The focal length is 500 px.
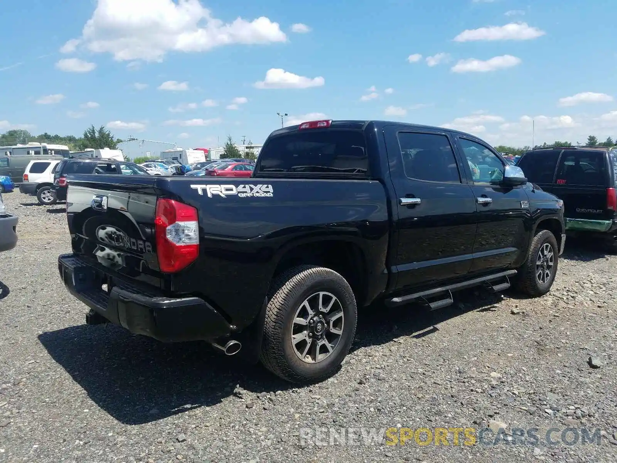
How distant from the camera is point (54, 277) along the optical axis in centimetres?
667

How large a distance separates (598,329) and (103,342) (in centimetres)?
477

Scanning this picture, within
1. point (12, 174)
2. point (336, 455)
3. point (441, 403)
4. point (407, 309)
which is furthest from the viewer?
point (12, 174)

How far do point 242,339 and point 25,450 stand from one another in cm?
139

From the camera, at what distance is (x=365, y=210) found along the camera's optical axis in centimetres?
386

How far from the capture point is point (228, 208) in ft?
10.1

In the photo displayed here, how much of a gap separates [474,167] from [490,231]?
26.4 inches

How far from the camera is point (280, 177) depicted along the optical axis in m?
4.85

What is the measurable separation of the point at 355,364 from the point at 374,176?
154 centimetres

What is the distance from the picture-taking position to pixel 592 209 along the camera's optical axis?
862 centimetres

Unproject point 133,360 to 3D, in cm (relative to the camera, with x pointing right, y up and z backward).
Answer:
(-141, -104, -405)

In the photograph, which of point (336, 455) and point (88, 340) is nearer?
point (336, 455)

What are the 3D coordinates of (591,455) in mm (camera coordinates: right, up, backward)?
(1643, -1299, -2910)

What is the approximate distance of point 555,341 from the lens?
4703 mm

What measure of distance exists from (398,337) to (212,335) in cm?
217

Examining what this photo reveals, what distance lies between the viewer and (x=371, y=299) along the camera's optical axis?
412 cm

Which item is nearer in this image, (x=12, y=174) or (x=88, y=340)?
(x=88, y=340)

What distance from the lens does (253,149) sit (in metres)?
68.1

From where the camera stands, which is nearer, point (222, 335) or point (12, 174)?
point (222, 335)

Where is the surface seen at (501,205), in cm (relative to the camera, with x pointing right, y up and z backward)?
(201, 27, -523)

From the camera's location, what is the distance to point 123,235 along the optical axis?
3295 millimetres

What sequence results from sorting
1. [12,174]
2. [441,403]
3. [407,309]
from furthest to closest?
[12,174] > [407,309] > [441,403]

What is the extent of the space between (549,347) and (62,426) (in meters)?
3.98
